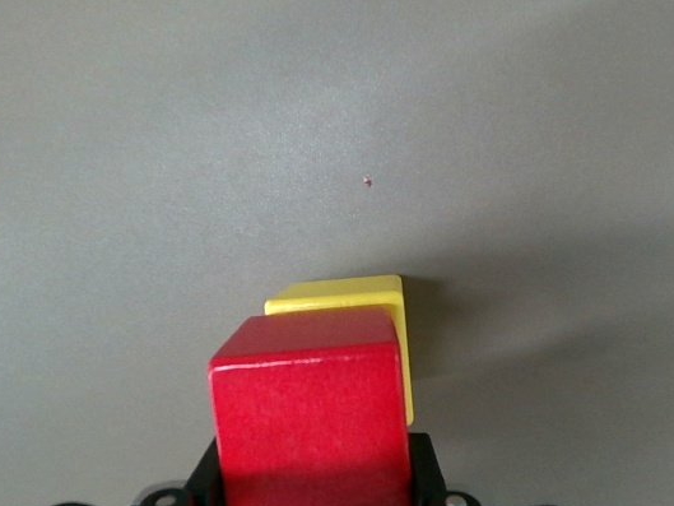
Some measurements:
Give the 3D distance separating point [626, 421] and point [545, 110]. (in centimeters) 14.2
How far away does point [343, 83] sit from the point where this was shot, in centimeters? 21.3
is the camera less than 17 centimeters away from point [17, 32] No
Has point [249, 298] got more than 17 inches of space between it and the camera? No
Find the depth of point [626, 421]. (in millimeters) 213
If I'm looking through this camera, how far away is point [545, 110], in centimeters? 20.5
